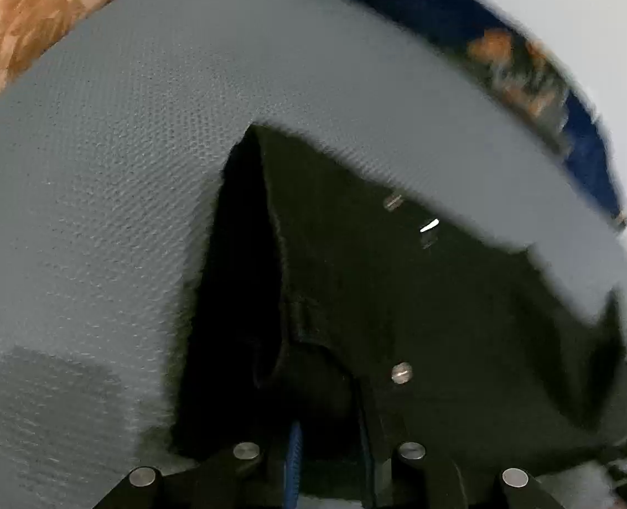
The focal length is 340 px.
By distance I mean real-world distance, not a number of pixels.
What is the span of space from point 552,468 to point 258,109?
16.70 inches

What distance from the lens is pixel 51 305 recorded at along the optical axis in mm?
140

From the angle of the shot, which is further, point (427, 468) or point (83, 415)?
point (83, 415)

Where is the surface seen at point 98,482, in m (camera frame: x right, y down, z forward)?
(-0.109, 0.108, 0.115)

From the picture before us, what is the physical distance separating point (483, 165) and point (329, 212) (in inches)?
10.29

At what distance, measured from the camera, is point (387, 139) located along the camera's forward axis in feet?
0.97

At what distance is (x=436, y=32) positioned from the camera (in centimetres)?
38.3

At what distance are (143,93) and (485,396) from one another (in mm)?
340

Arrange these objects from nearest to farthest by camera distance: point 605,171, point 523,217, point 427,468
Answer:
point 427,468
point 523,217
point 605,171

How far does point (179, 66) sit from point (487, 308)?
32.1 cm

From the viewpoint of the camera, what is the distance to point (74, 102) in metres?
0.18

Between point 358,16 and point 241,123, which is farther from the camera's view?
point 358,16

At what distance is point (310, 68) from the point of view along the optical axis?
0.957 ft

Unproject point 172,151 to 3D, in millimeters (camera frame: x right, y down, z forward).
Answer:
(-91, -69, 203)

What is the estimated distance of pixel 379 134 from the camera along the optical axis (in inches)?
11.51

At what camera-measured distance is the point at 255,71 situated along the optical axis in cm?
26.1

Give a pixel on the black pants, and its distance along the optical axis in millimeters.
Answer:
(408, 320), 206 millimeters

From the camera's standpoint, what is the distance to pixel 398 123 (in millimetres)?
312
